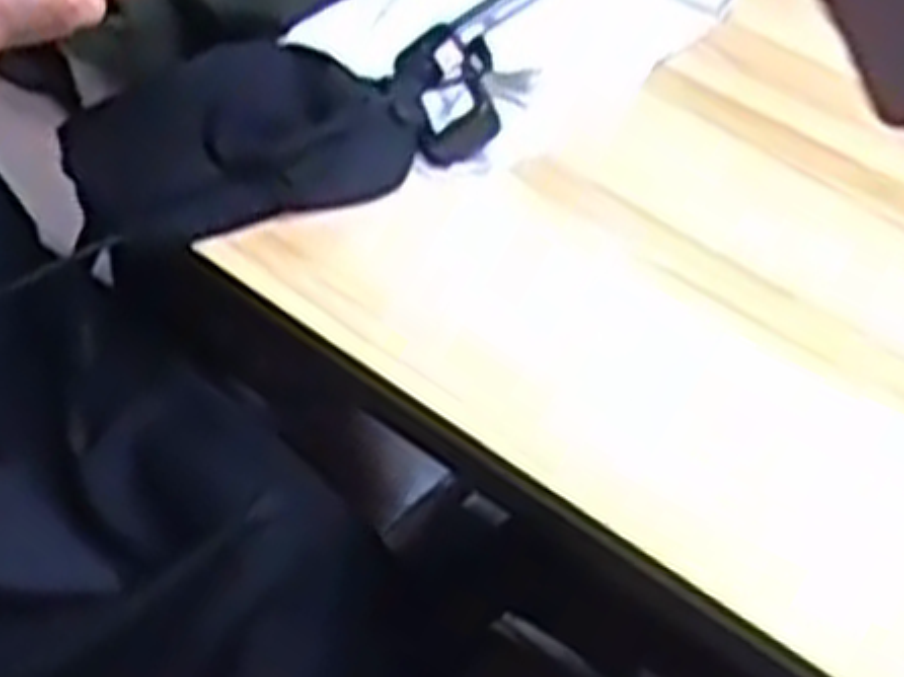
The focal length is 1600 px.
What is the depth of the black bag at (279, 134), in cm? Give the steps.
Opposite edges: (67, 175), (477, 84)
Physical span ≈ 26.3 cm
Span in the image = √((477 − 67)² + (175 − 84)²) = 420 px
Depth = focal length × physical span ÷ span in the image = 1600 × 26.3 ÷ 420 = 100.2 cm
